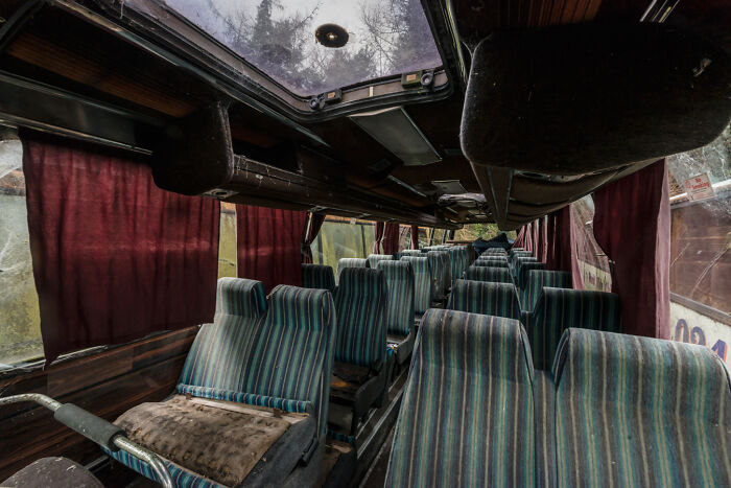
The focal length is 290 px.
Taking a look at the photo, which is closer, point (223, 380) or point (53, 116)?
point (53, 116)

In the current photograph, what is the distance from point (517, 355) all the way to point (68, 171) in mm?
2620

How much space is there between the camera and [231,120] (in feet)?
6.45

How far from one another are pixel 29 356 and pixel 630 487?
3.26m

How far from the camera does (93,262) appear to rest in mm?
1861

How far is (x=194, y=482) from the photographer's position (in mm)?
1477

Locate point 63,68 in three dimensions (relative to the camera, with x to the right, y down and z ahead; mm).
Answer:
(-1238, -718, 1202)

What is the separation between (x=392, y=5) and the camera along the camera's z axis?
1.14m

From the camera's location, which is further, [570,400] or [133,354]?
[133,354]

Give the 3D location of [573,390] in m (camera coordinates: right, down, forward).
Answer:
(0.87, 0.61, 1.22)

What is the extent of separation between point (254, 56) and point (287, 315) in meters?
1.75

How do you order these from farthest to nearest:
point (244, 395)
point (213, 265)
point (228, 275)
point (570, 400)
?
point (228, 275), point (213, 265), point (244, 395), point (570, 400)

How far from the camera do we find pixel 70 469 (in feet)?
3.45

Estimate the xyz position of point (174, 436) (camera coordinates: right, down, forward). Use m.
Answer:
(-1.12, 1.13, 1.73)

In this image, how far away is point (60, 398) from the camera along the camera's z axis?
6.63ft

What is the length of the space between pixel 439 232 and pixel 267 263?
15071mm

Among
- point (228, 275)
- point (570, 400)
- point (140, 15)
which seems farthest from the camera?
point (228, 275)

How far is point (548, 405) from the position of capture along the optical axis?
1.26 metres

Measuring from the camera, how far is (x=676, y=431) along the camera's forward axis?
1.08 m

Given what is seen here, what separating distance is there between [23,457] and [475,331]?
115 inches

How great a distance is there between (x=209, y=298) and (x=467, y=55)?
2.56 metres

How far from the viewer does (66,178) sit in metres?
1.70

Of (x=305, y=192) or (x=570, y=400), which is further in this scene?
(x=305, y=192)
